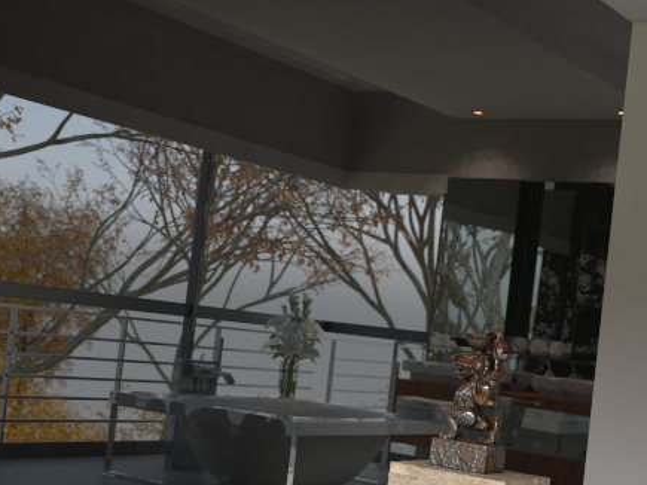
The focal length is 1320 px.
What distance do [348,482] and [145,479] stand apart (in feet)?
3.66

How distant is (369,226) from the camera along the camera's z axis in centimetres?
564

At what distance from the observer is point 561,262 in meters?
5.16

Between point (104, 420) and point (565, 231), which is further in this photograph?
point (104, 420)

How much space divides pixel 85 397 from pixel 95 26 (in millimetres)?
1867

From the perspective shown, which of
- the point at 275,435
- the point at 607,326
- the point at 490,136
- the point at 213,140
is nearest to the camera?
the point at 607,326

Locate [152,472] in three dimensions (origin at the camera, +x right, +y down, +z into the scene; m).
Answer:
(-0.80, 1.08, 6.12)

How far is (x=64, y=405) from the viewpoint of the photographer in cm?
646

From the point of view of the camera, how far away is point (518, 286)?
5250 millimetres

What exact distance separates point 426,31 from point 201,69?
3.90 feet

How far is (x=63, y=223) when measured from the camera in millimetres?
6604

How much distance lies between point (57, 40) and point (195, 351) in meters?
1.87

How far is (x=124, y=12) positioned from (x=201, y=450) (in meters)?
2.20

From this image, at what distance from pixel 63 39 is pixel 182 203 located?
121cm

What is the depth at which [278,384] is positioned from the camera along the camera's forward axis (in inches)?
228

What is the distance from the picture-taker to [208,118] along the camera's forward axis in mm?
6179

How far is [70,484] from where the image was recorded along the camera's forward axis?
638 centimetres

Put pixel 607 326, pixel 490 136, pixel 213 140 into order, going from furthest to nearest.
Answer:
pixel 213 140, pixel 490 136, pixel 607 326

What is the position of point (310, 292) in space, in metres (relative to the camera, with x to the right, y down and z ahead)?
(-0.06, 0.22, 5.77)

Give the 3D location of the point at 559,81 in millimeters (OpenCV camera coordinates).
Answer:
(926, -632, 5257)

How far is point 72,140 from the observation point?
6636 millimetres

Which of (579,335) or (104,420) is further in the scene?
(104,420)

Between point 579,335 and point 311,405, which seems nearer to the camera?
point 579,335
